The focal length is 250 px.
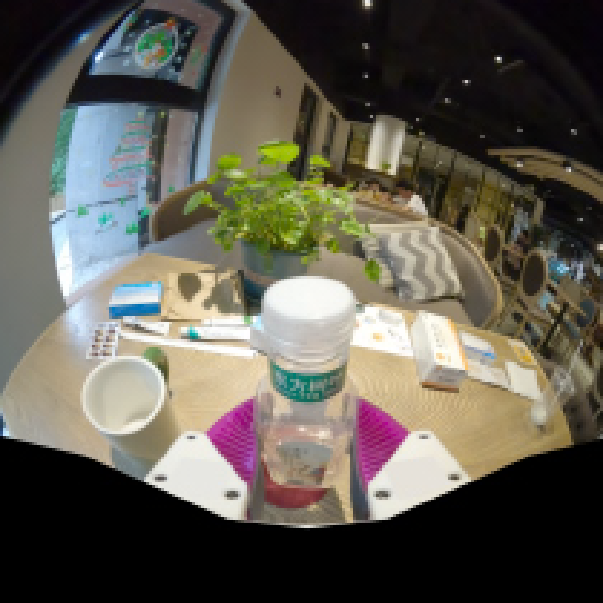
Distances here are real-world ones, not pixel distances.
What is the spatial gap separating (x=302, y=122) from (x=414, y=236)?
3.485m

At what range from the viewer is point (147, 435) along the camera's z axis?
0.146 meters

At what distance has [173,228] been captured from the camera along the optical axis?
1.158 m

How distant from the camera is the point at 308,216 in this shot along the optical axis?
15.79 inches

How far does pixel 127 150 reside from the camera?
85.7cm

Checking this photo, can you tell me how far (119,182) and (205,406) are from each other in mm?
1261

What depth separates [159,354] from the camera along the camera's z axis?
9.11 inches

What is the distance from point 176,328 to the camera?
0.369 meters

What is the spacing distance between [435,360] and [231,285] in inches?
14.76

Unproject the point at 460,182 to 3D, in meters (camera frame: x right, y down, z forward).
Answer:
(3.878, -2.923, 4.695)

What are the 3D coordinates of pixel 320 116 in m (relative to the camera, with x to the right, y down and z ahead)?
(0.321, -3.425, 3.701)

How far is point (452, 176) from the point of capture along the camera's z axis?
471.2 centimetres

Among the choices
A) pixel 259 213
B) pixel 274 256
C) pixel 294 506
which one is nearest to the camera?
pixel 294 506

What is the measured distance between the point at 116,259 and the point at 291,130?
2823 mm

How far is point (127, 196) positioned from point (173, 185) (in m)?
0.445

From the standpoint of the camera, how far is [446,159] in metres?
4.563

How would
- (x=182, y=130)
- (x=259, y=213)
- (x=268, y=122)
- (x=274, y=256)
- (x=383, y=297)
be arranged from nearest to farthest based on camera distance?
(x=259, y=213) → (x=274, y=256) → (x=383, y=297) → (x=182, y=130) → (x=268, y=122)

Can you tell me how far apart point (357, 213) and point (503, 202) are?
20.089ft

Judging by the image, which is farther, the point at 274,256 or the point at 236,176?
the point at 274,256

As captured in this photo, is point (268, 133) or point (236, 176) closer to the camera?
point (236, 176)

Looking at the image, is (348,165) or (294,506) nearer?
(294,506)

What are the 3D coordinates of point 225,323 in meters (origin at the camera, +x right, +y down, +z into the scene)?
(-0.126, 0.035, 0.401)

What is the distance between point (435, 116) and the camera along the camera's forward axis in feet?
12.226
